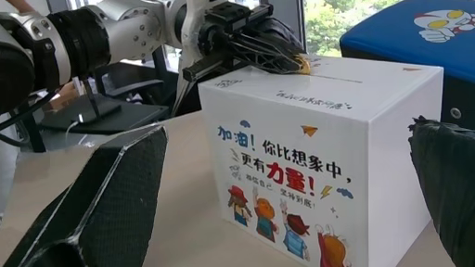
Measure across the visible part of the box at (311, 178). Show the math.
True size ≈ 17.7 cm
Edges: (303, 264), (324, 58)
Apparent size = √((324 - 303)² + (264 - 58)²) = 207 px
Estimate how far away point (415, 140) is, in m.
0.099
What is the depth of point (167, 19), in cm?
37.9
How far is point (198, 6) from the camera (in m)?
0.339
